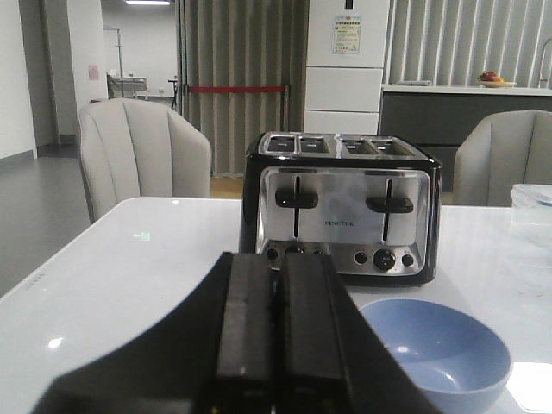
> Estimate how far from the lens the spot at (389, 311) is.
around 425 millimetres
> Which is closer: the spot at (207, 396), the spot at (84, 175)?
the spot at (207, 396)
> The spot at (343, 224) and the spot at (87, 370): which one is nearer to the camera?
the spot at (87, 370)
